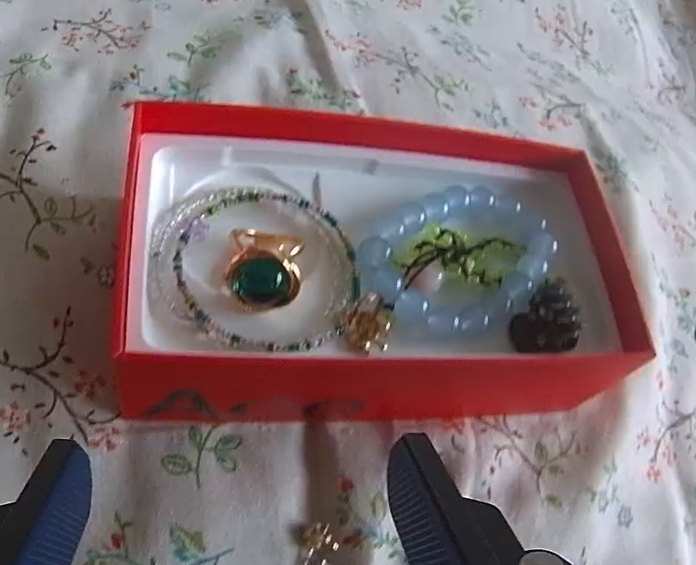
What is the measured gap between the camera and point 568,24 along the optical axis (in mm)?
446

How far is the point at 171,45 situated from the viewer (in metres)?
0.29

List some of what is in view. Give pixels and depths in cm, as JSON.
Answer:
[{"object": "red box", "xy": [374, 381], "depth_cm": 17.7}]

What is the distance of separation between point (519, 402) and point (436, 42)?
0.25m

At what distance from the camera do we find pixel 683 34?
0.49 metres

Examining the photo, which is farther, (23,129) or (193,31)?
(193,31)

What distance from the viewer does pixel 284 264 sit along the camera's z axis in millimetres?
178

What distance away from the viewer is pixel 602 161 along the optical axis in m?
0.34

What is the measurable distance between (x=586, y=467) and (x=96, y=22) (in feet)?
1.07

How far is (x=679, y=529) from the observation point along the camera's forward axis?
23.3cm

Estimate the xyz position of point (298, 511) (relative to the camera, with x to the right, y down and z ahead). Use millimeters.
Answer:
(-15, 78, 194)

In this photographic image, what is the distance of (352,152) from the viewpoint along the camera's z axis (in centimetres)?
22.0

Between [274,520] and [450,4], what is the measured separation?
1.232 feet

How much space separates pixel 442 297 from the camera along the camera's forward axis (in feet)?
0.67

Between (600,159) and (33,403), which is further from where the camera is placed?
(600,159)

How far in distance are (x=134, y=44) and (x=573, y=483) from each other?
11.50 inches

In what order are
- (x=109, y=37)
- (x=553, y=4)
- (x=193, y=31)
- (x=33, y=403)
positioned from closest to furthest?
(x=33, y=403)
(x=109, y=37)
(x=193, y=31)
(x=553, y=4)

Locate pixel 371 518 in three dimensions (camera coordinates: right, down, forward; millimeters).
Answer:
(10, 81, 198)
